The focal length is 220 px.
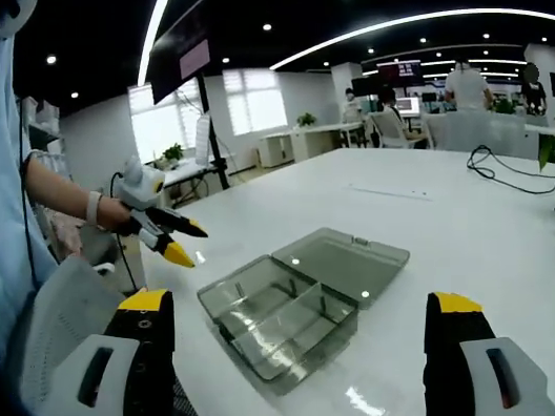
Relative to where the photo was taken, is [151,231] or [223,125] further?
[223,125]

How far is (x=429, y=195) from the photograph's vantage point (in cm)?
44.8

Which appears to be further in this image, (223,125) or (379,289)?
(223,125)

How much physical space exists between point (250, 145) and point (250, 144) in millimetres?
26

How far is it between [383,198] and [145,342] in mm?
543

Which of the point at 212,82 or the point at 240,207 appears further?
the point at 212,82

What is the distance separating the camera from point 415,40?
10.991 feet

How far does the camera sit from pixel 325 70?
5.50m

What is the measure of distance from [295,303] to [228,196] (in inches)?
25.70

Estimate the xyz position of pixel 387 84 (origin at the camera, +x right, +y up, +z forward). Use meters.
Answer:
(1.335, 1.535, 2.204)

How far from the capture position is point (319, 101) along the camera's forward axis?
19.198 feet

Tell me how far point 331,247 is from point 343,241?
0.072 ft

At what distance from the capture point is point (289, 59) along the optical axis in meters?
4.62

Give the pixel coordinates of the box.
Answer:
(276,320)

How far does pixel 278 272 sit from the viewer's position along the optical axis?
11.91 inches

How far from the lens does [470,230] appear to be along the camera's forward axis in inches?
11.09

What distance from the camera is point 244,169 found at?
5238mm

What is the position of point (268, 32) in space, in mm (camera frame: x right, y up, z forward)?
(-278, 3449, 3382)
